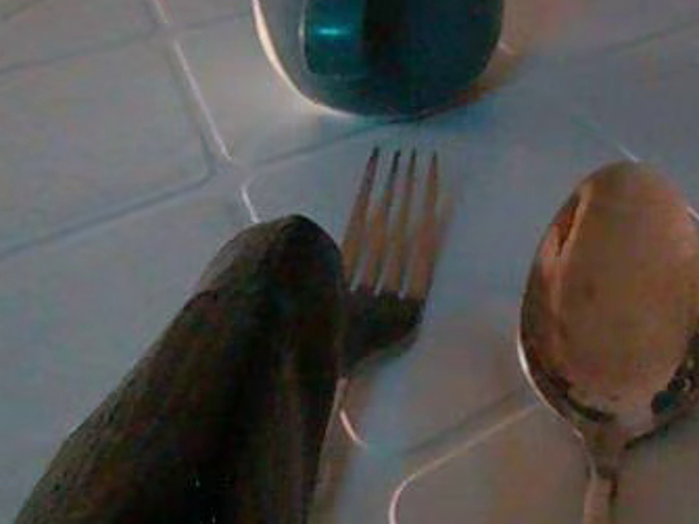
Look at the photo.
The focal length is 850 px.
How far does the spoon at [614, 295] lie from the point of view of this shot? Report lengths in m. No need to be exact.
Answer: 0.16 m
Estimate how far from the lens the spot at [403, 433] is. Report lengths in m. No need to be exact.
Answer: 0.15 m
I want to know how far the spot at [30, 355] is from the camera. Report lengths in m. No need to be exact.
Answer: 0.18 m
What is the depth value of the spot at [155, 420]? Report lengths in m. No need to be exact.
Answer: 0.07 m
